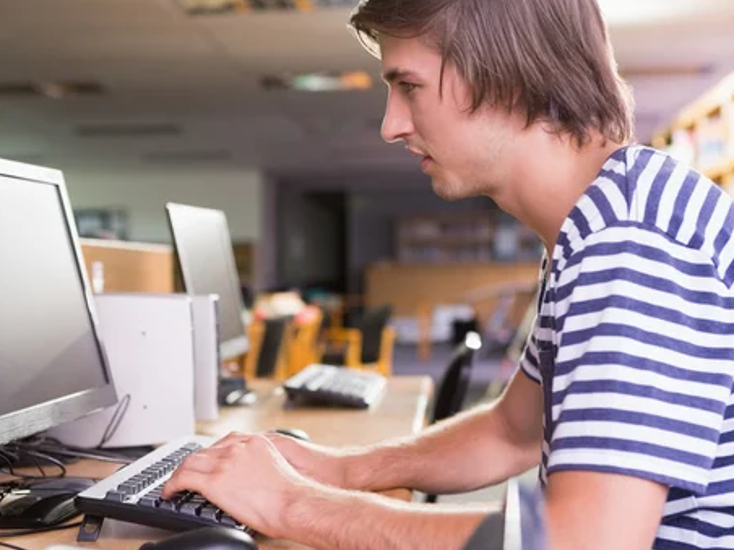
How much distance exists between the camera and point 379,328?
21.1 feet

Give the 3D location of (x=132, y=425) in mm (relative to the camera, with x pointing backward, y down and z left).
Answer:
(-1512, 267, 415)

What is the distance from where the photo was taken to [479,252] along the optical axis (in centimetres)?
1487

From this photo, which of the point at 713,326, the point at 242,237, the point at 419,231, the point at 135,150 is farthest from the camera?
the point at 419,231

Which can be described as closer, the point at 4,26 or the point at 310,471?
the point at 310,471

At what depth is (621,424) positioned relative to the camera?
0.76 m

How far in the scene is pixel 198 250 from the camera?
2.18 m

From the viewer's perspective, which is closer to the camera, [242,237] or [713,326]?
[713,326]

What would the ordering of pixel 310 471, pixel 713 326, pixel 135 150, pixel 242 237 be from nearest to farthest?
1. pixel 713 326
2. pixel 310 471
3. pixel 135 150
4. pixel 242 237

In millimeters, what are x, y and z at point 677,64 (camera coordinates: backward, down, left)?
(-6622, -1588, -2339)

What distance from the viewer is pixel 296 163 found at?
1221 cm

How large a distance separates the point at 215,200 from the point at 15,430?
1199 centimetres

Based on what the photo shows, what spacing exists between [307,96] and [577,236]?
6.94 m

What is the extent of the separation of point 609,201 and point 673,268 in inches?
3.7

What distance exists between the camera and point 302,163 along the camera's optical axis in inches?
482

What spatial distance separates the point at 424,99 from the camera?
1.12 metres

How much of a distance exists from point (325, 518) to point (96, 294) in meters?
0.80

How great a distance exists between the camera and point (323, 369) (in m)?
2.41

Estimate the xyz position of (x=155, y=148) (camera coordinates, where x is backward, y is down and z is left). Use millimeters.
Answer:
(-10412, -1531, 2564)

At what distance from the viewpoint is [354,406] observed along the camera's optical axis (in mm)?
2070

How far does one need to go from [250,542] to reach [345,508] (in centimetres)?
14

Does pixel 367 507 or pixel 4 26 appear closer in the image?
pixel 367 507

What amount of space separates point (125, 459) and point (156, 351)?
228 millimetres
